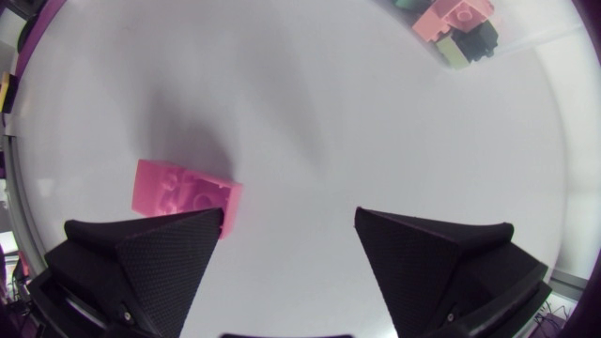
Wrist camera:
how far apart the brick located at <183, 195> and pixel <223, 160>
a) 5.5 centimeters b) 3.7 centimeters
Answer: b
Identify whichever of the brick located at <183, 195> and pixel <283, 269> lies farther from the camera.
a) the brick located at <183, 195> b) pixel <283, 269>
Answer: b
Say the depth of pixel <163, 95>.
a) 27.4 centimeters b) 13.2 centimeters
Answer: b
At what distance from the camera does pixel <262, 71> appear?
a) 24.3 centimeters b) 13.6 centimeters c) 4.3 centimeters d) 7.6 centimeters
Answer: b
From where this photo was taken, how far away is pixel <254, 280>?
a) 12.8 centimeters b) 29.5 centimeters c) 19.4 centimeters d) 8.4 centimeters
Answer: a
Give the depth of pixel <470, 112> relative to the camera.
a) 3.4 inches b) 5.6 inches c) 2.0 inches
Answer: b
